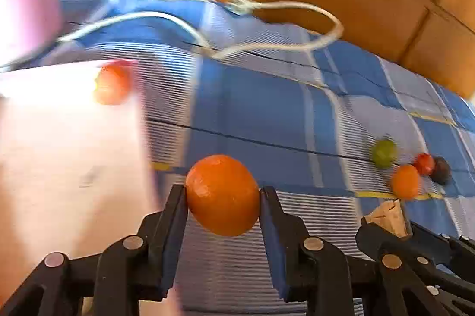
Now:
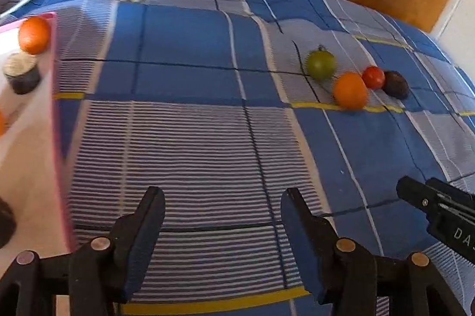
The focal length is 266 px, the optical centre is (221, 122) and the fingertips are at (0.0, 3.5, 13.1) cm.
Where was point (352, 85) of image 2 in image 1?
[410, 179]
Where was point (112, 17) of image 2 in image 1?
[191, 74]
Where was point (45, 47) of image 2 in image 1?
[123, 99]
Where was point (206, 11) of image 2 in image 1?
[283, 80]
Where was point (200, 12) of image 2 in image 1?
[278, 81]
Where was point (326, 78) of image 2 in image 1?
[386, 166]
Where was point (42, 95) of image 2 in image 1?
[125, 160]
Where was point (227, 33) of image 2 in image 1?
[302, 109]
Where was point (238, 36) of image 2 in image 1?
[312, 113]
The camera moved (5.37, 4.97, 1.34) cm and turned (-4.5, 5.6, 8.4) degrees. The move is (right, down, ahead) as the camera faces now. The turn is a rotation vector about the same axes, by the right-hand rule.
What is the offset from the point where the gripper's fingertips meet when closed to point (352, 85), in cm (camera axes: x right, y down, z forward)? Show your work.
In image 1: (410, 179)
Lens distortion: too large to triangulate
Estimated depth ≈ 23.1 cm
Right of the camera ≈ 12.6 cm
Down from the camera ≈ -3.6 cm
Offset = (right, down, depth) − fingertips = (12.6, -3.6, 23.1) − (0.0, 3.5, 13.1) = (12.6, -7.1, 10.0) cm
Between the fingers? no
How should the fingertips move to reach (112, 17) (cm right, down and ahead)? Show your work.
In image 1: (191, 74)
Lens distortion: too large to triangulate
Estimated depth ≈ 26.0 cm
Right of the camera ≈ -12.2 cm
Down from the camera ≈ -11.6 cm
Offset = (right, down, depth) − fingertips = (-12.2, -11.6, 26.0) − (0.0, 3.5, 13.1) = (-12.2, -15.1, 12.9) cm
Between the fingers? no
